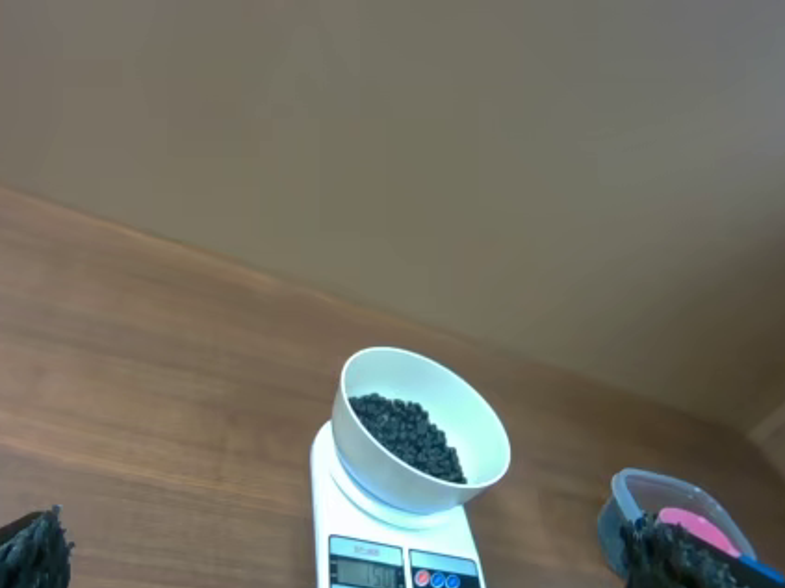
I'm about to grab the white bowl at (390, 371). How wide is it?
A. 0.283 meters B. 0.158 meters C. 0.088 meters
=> B
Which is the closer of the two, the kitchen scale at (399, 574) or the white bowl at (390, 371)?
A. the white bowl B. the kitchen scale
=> B
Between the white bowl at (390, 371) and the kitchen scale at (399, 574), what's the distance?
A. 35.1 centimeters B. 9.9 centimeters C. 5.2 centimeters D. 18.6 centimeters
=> D
